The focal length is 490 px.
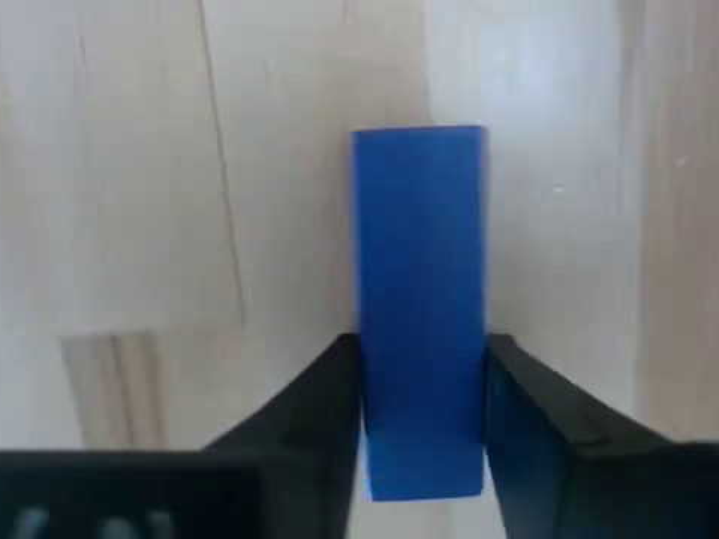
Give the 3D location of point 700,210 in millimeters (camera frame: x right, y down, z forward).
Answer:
(70, -12, 97)

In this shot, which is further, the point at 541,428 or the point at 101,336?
the point at 101,336

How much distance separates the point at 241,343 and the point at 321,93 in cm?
5.6

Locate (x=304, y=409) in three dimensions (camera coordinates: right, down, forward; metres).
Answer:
(-0.008, 0.020, 0.069)

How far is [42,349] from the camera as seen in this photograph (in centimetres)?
11.0

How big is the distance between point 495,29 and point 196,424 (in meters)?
0.106

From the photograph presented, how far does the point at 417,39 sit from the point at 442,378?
2.60 inches

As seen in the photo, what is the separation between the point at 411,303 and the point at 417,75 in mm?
45

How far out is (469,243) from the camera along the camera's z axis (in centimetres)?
8.9

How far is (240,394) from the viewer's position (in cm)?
10.9

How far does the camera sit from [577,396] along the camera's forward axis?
0.072 metres

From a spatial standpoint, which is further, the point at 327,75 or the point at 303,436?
the point at 327,75

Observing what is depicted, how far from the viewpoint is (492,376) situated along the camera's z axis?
9.0 cm

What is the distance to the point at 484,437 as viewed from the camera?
0.096m

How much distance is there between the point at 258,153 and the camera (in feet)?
0.325

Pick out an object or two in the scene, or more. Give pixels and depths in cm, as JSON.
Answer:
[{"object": "blue block", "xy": [420, 306], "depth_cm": 9.1}]

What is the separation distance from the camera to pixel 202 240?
10.3cm
